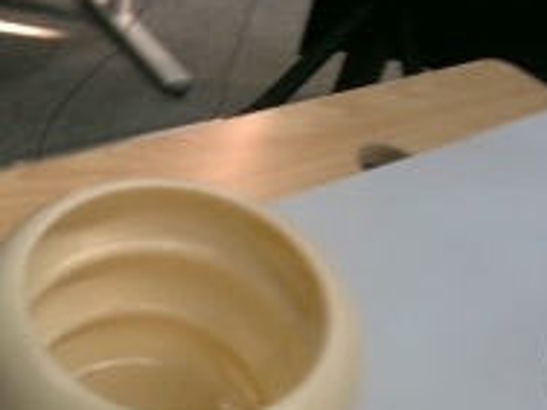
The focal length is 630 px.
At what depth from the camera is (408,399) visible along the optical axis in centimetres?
27.6

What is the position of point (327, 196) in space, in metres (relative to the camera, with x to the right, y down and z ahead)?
(0.030, -0.004, 0.370)

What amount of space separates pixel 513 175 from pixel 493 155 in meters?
0.022

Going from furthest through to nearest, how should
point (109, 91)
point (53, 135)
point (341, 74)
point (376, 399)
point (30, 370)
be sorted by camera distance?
point (341, 74) > point (109, 91) > point (53, 135) > point (376, 399) > point (30, 370)

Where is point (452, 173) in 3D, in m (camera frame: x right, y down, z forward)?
(0.113, -0.020, 0.424)

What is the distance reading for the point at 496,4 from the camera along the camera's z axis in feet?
4.324

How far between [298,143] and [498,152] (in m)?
0.139

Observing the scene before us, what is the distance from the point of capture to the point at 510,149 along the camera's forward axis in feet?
1.534

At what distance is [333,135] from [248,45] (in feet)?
4.932

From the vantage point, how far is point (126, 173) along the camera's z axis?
371 millimetres

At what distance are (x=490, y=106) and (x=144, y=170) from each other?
318 millimetres

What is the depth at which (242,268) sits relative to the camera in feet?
0.649

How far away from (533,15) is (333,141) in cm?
95.4

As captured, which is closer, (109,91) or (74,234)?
(74,234)

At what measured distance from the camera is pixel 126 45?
1.683m

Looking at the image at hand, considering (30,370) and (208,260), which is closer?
(30,370)

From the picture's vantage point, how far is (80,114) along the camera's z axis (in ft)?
4.701

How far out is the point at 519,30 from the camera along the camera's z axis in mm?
1279

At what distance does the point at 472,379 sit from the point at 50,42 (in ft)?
5.214

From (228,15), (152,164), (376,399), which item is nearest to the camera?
(376,399)

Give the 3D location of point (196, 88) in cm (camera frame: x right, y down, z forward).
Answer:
(-20.3, -30.0, 164.6)

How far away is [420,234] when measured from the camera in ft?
1.201

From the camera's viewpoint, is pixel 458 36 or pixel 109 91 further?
pixel 109 91
